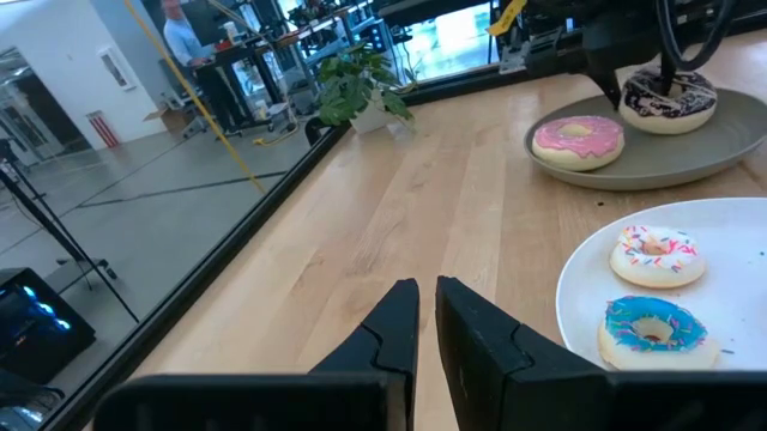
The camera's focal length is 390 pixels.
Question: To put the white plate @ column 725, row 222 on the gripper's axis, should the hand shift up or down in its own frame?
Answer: It's down in the gripper's frame.

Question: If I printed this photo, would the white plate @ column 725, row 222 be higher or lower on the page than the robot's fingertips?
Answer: The white plate @ column 725, row 222 is higher in the photo.

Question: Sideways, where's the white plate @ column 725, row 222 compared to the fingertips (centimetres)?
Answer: Estimate: 22.6 cm right.

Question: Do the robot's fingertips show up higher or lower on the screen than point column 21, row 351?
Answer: In the picture, the robot's fingertips appear higher than point column 21, row 351.

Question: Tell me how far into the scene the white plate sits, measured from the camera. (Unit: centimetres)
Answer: 26.8 cm or so.

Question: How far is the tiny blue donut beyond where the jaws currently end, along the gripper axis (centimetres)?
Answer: Roughly 7.9 cm ahead of the tips.

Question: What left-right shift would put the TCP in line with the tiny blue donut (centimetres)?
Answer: I'd say 13.5 cm right.

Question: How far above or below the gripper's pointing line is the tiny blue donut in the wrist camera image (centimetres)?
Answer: Go 7.5 cm down.

